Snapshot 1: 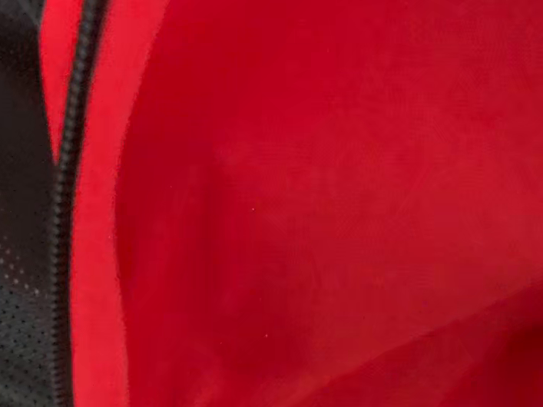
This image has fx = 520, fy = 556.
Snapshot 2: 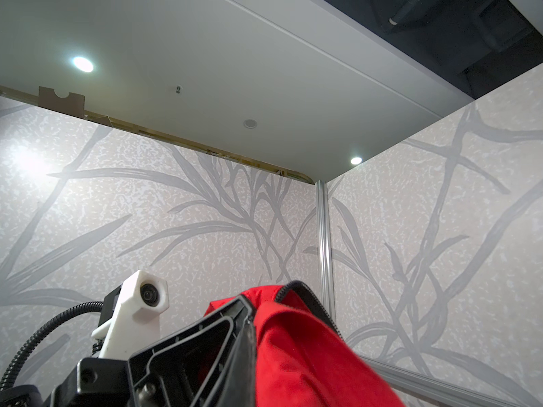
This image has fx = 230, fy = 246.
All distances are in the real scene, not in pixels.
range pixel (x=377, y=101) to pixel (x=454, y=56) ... 0.759 m
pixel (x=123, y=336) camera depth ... 0.156 m
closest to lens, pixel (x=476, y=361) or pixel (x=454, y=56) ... pixel (x=476, y=361)
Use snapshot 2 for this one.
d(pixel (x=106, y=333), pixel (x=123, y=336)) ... 0.017 m
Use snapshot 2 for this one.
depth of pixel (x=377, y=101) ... 2.051 m
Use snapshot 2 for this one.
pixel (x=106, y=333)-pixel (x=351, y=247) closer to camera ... pixel (x=106, y=333)
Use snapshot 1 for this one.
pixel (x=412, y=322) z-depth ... 0.117 m
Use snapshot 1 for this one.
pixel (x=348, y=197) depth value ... 0.116 m
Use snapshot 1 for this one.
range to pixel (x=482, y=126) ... 0.117 m
